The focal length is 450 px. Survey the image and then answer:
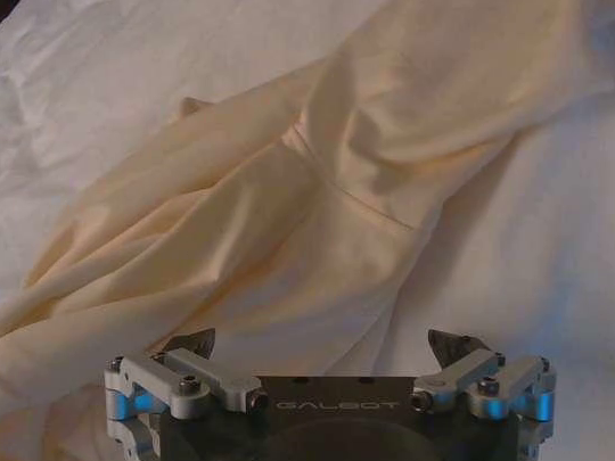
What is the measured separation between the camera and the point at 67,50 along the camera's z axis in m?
0.803

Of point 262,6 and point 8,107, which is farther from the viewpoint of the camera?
point 8,107

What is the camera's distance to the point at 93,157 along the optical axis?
57.8 cm

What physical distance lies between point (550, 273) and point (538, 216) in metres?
0.029

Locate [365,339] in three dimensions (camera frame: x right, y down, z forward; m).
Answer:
(0.033, 0.063, 0.257)

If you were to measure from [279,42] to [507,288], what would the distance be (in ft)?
0.996

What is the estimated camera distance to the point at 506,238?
0.236 metres

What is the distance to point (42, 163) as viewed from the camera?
2.121ft

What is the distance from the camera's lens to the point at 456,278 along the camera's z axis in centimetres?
24.8

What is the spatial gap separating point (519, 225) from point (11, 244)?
0.620 metres

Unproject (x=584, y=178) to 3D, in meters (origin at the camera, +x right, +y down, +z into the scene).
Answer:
(0.133, -0.025, 0.214)

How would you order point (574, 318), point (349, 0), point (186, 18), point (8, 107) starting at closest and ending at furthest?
point (574, 318) < point (349, 0) < point (186, 18) < point (8, 107)

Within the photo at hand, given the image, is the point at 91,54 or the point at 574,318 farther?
the point at 91,54

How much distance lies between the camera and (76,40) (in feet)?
2.619

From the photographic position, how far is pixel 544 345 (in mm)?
213

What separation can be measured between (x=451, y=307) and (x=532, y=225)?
6.0 cm

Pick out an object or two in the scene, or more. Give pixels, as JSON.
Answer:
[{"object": "shirt", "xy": [319, 186]}]

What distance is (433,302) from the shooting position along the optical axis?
251mm
